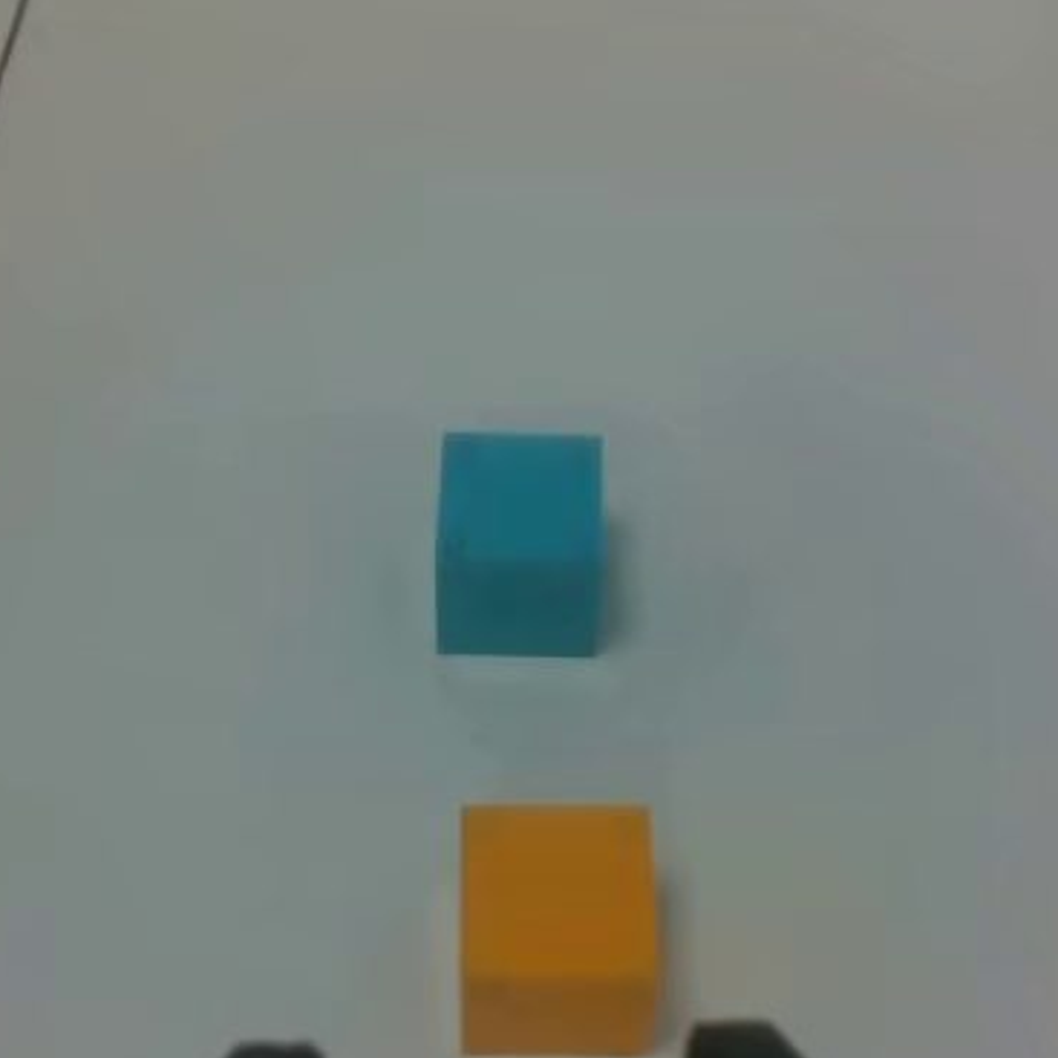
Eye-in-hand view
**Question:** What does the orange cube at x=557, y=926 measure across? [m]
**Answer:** 0.040 m

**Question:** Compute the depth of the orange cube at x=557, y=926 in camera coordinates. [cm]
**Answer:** 35.1 cm

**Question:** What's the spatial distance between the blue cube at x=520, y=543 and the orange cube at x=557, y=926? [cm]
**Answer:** 10.0 cm

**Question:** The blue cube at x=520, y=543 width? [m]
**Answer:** 0.040 m

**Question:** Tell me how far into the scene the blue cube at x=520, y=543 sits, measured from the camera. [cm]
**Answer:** 40.9 cm

